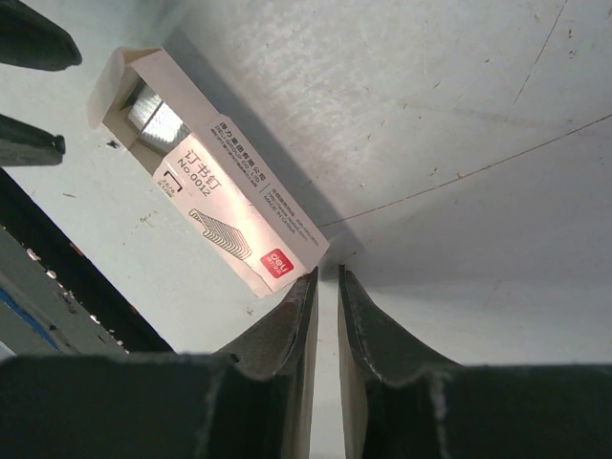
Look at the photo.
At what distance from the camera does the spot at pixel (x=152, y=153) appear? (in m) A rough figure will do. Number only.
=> 0.13
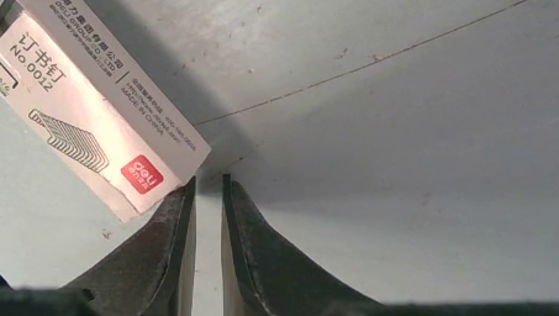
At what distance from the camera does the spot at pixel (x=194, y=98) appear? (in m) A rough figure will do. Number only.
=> 0.13
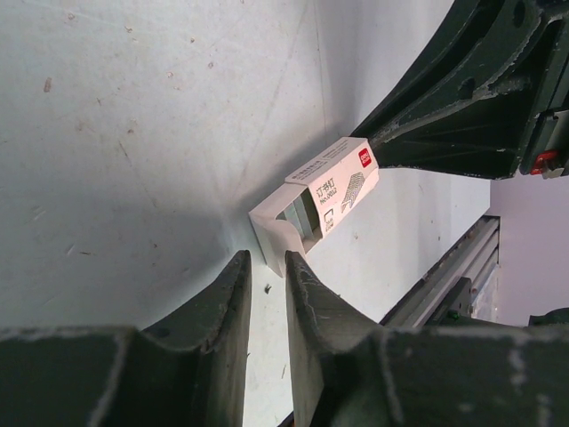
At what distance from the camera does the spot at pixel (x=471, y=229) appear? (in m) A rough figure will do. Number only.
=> 0.52
